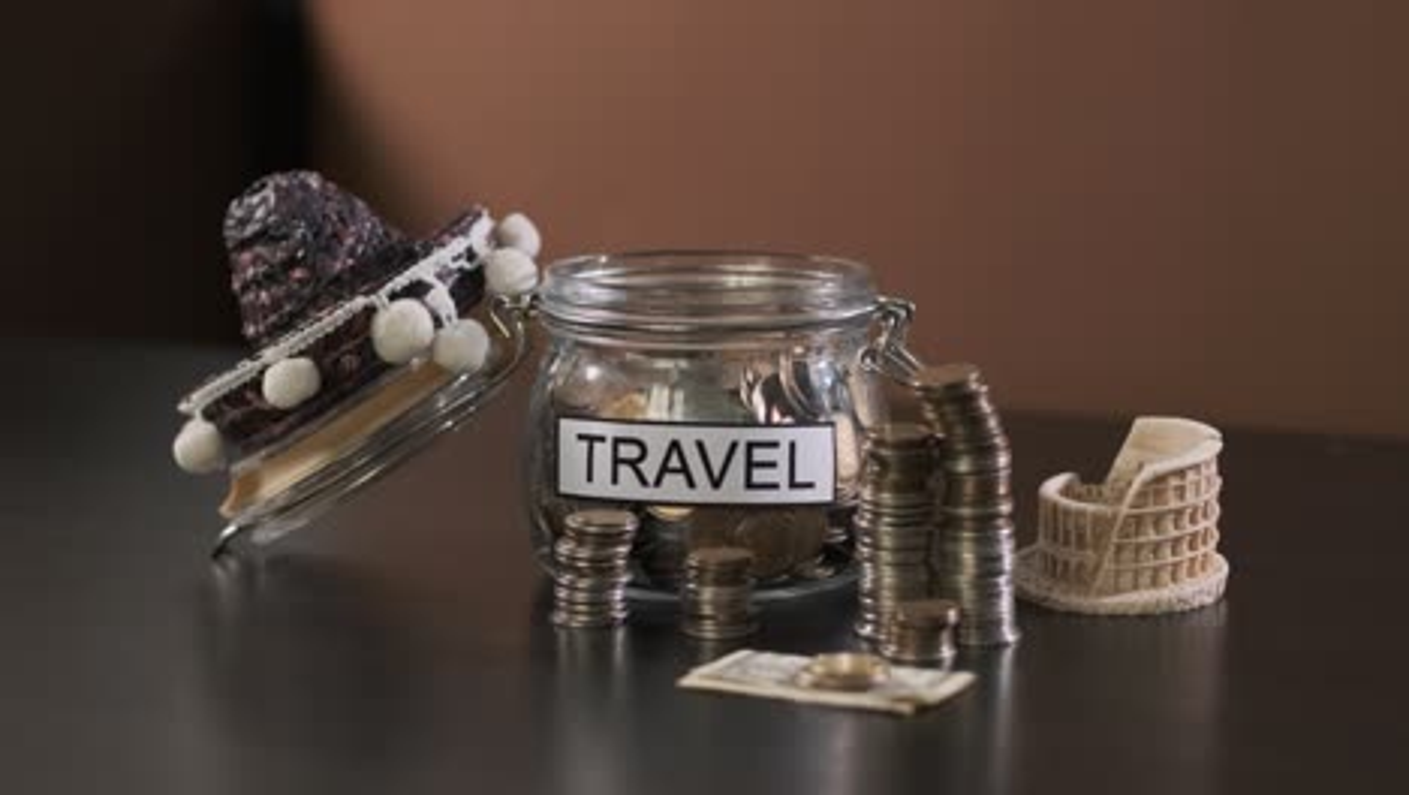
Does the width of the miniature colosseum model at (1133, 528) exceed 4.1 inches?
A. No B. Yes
A.
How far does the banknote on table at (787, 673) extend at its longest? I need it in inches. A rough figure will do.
3 inches
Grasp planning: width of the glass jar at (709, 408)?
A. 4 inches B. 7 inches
A.
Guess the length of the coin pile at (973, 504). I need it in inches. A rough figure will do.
3 inches
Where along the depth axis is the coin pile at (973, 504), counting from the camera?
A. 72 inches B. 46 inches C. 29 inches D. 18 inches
B.
